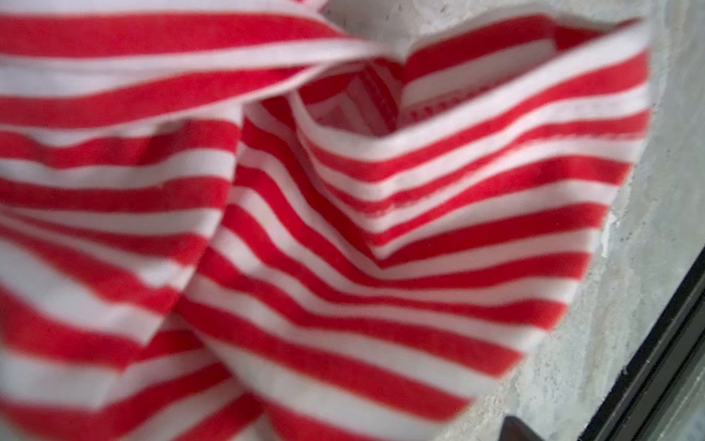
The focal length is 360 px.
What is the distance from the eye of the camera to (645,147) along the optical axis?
7.39 inches

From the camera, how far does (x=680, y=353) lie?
24.5 cm

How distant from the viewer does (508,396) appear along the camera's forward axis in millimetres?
189

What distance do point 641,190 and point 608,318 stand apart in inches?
2.70

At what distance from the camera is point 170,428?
0.208ft

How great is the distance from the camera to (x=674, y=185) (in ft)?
0.67

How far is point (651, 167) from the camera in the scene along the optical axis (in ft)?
0.63

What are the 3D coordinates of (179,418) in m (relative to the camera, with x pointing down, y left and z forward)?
(0.034, 0.032, 0.065)

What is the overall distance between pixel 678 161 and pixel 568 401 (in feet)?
0.45

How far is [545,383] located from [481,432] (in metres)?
0.04

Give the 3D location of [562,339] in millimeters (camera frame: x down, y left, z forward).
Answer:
(60, -113, 196)

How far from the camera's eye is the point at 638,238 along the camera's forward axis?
0.663 ft

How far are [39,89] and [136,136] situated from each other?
0.01m

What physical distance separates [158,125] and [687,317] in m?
0.32

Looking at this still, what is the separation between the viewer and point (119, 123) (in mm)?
62

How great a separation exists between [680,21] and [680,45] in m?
0.01

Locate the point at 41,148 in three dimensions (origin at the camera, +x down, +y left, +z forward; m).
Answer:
(-0.012, 0.056, 0.063)

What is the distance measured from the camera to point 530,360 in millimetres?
189
